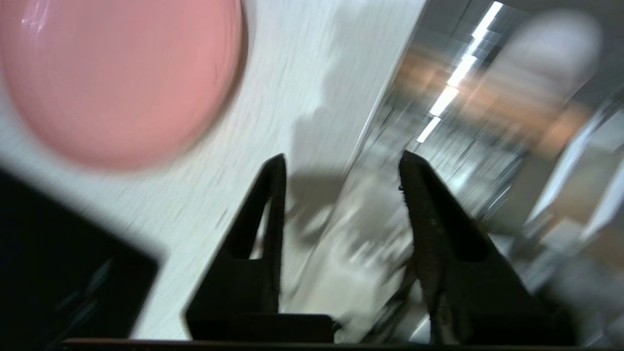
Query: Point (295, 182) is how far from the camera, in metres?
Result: Measured from the camera, point (295, 182) is 0.225 m away.
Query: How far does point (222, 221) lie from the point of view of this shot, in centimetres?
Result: Relative to the camera, point (222, 221) sits at a depth of 23.7 cm.
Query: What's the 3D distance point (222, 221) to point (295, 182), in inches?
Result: The real-world distance between point (222, 221) and point (295, 182) is approximately 2.5 in.
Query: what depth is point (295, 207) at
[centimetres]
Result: Relative to the camera, point (295, 207) sits at a depth of 22.6 cm.
